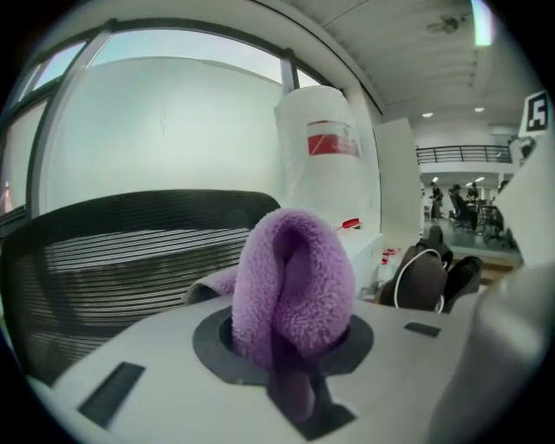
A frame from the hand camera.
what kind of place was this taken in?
indoor office or lab-type space with big windows
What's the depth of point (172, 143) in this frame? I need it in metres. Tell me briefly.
That's 0.509 meters.
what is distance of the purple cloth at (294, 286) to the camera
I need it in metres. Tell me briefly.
0.076 meters from the camera.
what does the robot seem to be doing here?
It seems to be picking up or moving a fuzzy cloth with the gripper.
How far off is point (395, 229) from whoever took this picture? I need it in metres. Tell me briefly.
Roughly 1.119 meters.
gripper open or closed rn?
looks closed on the cloth
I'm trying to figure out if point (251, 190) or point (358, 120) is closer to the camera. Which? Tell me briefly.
Point (251, 190) is closer to the camera.
